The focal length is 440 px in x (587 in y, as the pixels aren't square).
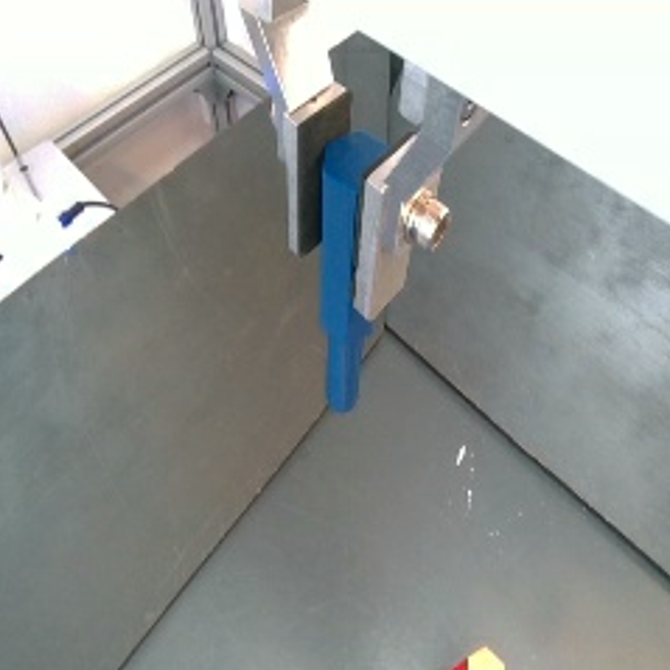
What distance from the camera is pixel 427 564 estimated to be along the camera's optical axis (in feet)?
1.19

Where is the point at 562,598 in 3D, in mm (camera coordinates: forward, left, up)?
(354, -182, -159)

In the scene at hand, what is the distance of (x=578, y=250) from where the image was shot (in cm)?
37.7

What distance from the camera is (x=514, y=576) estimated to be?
36.1 centimetres

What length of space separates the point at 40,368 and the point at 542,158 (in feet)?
1.34

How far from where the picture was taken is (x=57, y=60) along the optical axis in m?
0.66

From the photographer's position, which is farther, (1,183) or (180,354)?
(1,183)

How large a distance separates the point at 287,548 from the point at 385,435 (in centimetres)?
12.0

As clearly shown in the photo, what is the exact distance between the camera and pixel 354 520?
381 mm

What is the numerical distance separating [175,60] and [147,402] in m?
0.61

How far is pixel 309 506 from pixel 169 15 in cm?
70.7

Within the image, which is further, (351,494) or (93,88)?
(93,88)

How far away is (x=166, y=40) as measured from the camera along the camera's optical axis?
0.77 meters

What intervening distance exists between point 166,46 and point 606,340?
2.532 ft

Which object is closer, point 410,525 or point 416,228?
point 416,228

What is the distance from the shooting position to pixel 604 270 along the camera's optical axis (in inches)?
14.54

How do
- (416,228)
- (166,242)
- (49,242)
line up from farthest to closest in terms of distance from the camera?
1. (49,242)
2. (166,242)
3. (416,228)

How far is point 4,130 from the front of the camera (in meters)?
0.62

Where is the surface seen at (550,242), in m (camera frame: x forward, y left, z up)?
(0.387, -0.187, 0.060)

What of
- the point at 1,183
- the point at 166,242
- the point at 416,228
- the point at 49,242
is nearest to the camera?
the point at 416,228

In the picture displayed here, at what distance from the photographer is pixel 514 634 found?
34.1 centimetres

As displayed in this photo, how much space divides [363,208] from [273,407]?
0.28 meters

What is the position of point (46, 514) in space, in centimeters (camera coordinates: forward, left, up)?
(28.8, 19.8, -9.2)
